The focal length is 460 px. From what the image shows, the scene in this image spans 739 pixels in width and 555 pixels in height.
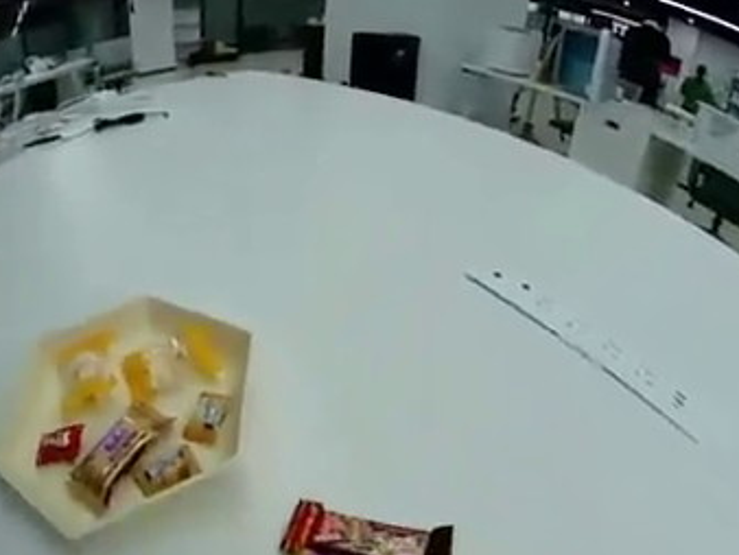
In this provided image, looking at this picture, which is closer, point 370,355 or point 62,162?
point 370,355

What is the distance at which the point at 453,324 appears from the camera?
0.419 metres

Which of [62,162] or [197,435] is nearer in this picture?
[197,435]

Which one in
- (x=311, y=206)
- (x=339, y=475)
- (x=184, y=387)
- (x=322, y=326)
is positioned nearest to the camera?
(x=339, y=475)

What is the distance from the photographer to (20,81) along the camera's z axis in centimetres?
370.6

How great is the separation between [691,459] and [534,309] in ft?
0.709

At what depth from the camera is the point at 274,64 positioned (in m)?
4.686

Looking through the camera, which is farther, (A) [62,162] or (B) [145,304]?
(A) [62,162]

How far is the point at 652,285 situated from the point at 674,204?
8.381 feet

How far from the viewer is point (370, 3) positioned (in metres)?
2.674

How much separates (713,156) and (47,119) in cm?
262.1

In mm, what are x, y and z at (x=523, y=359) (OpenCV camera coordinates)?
(135, 68, 386)

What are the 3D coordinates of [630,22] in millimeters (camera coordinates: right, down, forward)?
(2509, -2691, 3557)

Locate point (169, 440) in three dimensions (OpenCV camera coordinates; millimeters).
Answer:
(-137, 105, 279)

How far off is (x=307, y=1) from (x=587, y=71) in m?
4.028

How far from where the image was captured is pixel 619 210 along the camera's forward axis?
0.744 m

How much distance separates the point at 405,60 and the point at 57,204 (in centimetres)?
236.0

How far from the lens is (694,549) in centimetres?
22.8

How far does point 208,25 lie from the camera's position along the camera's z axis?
503.3 centimetres

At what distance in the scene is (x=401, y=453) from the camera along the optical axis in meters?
0.295

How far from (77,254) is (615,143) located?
7.236 ft

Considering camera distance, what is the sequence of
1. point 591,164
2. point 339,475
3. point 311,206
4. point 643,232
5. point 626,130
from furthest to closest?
1. point 591,164
2. point 626,130
3. point 643,232
4. point 311,206
5. point 339,475

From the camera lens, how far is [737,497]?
264mm
